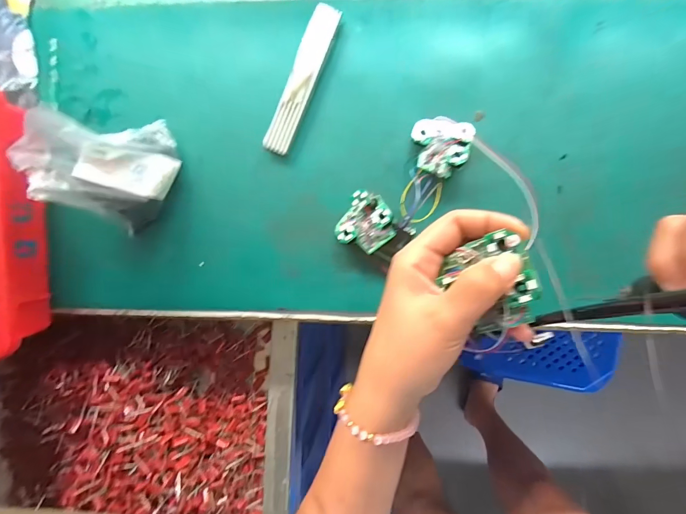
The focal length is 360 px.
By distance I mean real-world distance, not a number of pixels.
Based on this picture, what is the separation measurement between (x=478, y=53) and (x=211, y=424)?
0.497 metres

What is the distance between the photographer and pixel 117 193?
326 mm

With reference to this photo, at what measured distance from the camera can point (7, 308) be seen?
0.331 metres

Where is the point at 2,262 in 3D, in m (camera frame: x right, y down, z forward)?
(-0.289, 0.005, 0.327)

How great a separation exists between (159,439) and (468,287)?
16.26 inches

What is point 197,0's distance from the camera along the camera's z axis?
1.140ft

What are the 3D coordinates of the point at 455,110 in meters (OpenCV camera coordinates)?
(0.109, -0.141, 0.341)

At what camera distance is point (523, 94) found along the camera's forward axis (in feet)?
1.073

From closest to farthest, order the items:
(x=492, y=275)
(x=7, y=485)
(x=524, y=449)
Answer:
(x=492, y=275), (x=7, y=485), (x=524, y=449)

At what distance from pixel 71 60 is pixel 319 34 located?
24.1 centimetres

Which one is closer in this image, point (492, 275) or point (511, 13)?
point (492, 275)

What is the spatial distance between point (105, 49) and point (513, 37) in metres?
0.383

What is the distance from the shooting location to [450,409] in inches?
40.50

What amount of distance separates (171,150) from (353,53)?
193 mm

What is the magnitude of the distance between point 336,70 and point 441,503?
784 mm

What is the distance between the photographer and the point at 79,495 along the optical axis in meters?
0.384

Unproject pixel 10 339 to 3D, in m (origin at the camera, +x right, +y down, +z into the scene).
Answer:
(-0.289, 0.072, 0.337)

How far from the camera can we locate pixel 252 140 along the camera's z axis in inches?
13.91

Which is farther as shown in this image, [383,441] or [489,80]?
[489,80]

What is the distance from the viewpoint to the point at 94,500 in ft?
1.286

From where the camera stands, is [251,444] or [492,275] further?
[251,444]

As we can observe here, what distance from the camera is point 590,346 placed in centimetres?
60.1

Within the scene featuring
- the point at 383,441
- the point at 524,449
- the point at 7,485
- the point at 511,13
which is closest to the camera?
the point at 383,441
